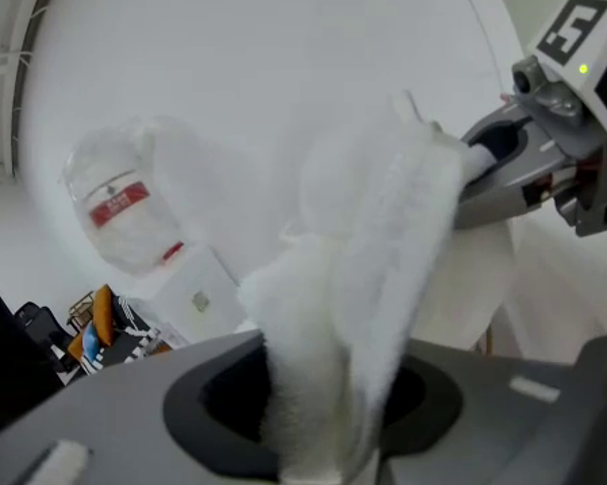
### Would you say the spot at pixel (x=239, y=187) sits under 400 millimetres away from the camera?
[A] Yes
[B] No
[B] No

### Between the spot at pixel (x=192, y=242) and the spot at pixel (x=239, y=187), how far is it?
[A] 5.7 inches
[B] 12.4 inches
[B] 12.4 inches

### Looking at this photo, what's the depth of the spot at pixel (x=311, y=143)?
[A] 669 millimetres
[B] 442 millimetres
[B] 442 millimetres

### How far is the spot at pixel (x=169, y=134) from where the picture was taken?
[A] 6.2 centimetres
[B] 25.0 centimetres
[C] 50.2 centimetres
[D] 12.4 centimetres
[C] 50.2 centimetres

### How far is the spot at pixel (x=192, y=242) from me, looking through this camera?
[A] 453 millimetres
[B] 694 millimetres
[B] 694 millimetres

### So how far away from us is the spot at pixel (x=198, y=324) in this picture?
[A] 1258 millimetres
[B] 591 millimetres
[B] 591 millimetres

